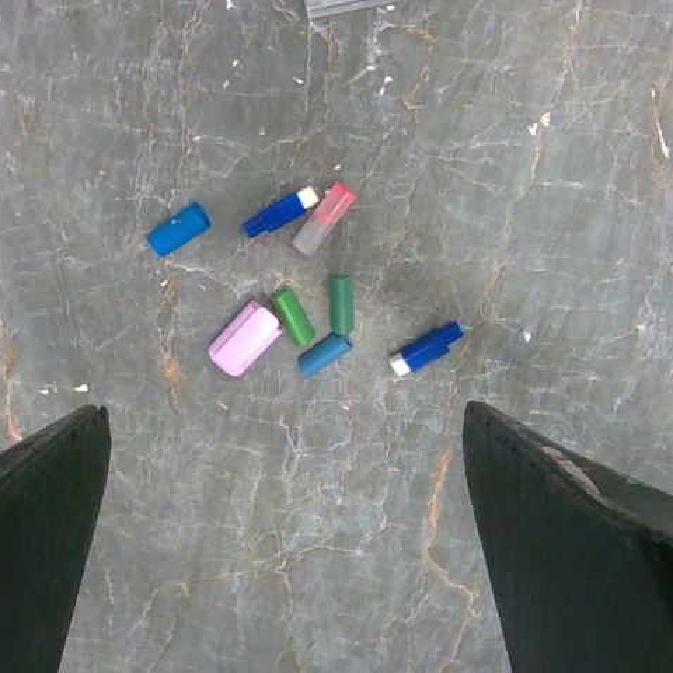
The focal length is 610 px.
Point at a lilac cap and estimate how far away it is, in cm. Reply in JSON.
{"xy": [244, 340], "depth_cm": 32.5}
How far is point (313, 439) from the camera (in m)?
0.36
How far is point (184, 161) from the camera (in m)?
0.31
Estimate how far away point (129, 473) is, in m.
0.38
